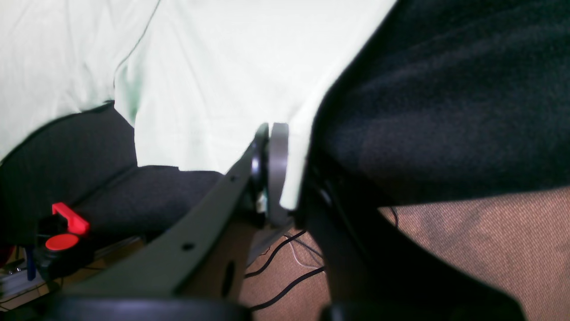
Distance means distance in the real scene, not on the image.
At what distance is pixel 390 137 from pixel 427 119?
14mm

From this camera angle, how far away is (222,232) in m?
0.06

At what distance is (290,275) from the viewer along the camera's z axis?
103.0cm

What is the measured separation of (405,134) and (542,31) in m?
0.05

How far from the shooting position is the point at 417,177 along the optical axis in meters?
0.10

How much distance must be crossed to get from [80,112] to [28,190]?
17.5 centimetres

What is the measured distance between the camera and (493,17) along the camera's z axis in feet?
0.26

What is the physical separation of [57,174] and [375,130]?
11.96 inches

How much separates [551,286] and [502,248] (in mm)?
148

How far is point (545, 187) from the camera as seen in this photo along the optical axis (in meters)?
0.08

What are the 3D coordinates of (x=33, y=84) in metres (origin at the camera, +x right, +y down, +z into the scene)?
(-0.233, -0.070, 0.221)

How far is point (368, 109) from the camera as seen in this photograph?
3.92 inches

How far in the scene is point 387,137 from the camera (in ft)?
0.32

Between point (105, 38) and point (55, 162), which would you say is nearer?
point (105, 38)

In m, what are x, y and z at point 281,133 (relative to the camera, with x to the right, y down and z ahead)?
(-0.002, -0.010, 0.093)

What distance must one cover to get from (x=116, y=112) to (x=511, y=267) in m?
0.98

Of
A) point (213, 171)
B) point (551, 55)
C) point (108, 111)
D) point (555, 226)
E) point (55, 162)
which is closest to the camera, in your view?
point (551, 55)

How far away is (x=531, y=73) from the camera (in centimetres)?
7.6

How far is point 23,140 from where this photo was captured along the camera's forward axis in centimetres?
26.0

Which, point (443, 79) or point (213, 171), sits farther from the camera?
point (213, 171)

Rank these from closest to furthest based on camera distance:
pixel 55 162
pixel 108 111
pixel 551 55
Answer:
pixel 551 55 → pixel 108 111 → pixel 55 162

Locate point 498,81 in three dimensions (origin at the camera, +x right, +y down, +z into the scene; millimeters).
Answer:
(70, -26, 80)
